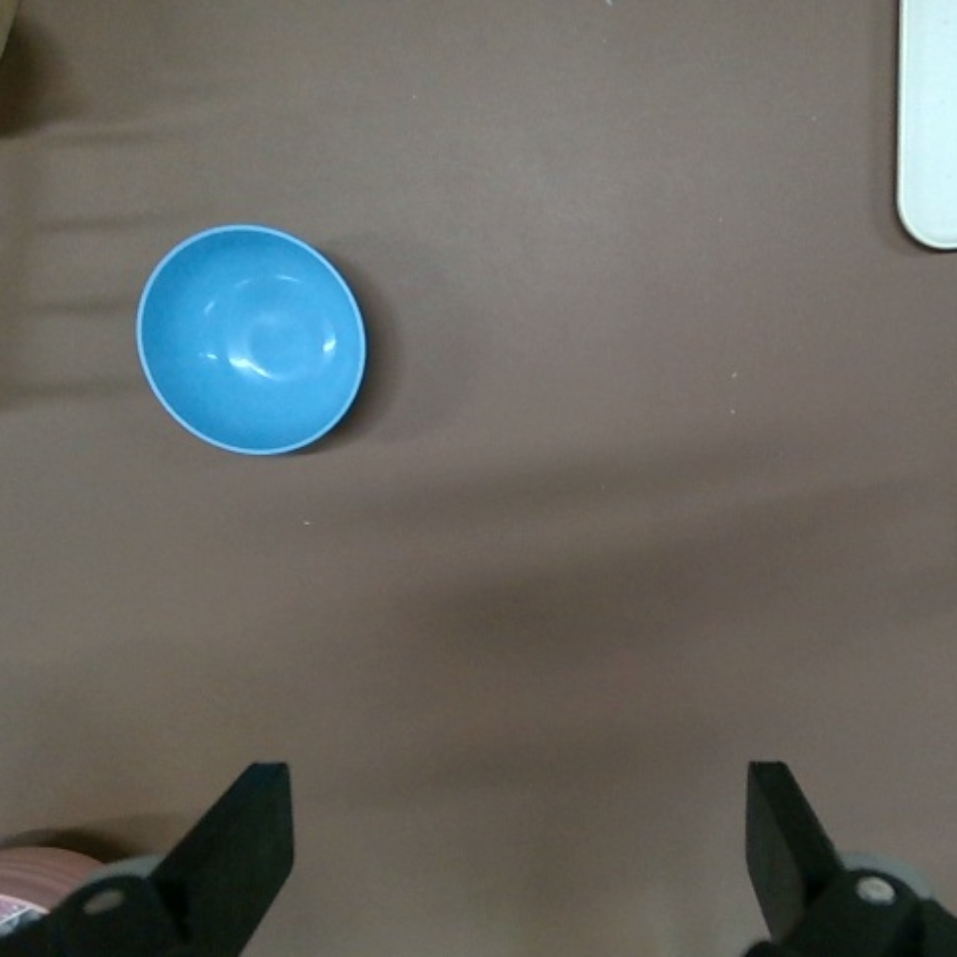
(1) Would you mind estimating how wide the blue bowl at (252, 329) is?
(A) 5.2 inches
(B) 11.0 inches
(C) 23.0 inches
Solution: (A) 5.2 inches
